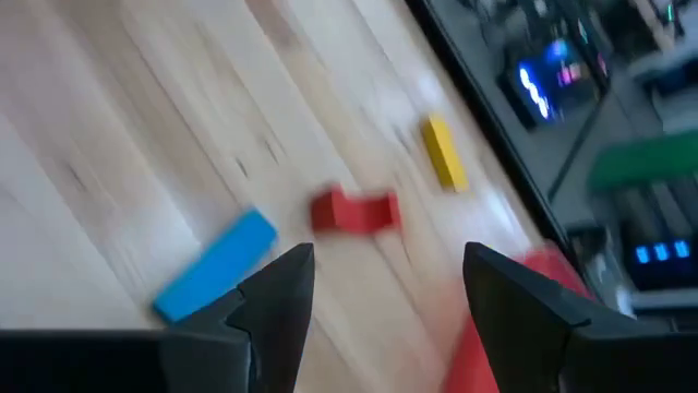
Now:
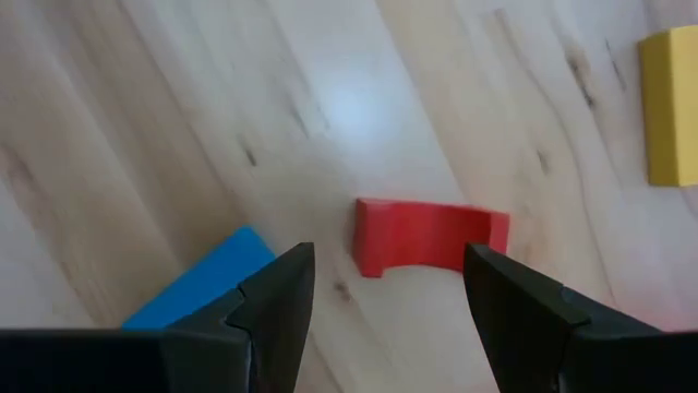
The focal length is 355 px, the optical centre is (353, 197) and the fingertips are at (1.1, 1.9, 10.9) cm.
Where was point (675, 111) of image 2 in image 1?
[442, 153]
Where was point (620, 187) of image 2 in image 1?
[431, 192]
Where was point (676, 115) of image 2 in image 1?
[443, 154]
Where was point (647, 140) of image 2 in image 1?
[435, 169]
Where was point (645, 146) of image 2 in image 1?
[435, 172]
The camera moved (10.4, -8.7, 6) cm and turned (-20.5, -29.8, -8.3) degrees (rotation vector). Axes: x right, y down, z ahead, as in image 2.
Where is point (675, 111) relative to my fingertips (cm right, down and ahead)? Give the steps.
Same point in image 1: (442, 153)
Lens distortion: small
Without the rotation = (442, 153) rotated by (20.5, 29.8, 8.3) degrees = (754, 2)
Shift in y = 2 - 111 = -109 px
Pixels from centre = 2 - 197 = -195 px
Depth = (focal length · move down - pixels from centre · move ahead) / shift = (355 · (-8.7) - (-195) · 6) / (-109) = (-3088.5 - (-1170)) / (-109) = -1918.5 / (-109) = 17.6 cm
Right of the camera ≈ 16.2 cm
Down from the camera ≈ -4.3 cm
Offset = (right, down, depth) - fingertips = (16.2, -4.3, 17.6) - (1.1, 1.9, 10.9) = (15.1, -6.2, 6.7) cm
Is that point where the fingertips would close? no
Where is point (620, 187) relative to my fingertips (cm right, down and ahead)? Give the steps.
Same point in image 1: (431, 192)
Lens distortion: small
Without the rotation = (431, 192) rotated by (20.5, 29.8, 8.3) degrees = (707, 65)
Shift in y = 65 - 187 = -122 px
Pixels from centre = 65 - 197 = -132 px
Depth = (focal length · move down - pixels from centre · move ahead) / shift = (355 · (-8.7) - (-132) · 6) / (-122) = (-3088.5 - (-792)) / (-122) = -2296.5 / (-122) = 18.8 cm
Right of the camera ≈ 14.3 cm
Down from the camera ≈ -0.6 cm
Offset = (right, down, depth) - fingertips = (14.3, -0.6, 18.8) - (1.1, 1.9, 10.9) = (13.2, -2.5, 7.9) cm
Is that point where the fingertips would close? no
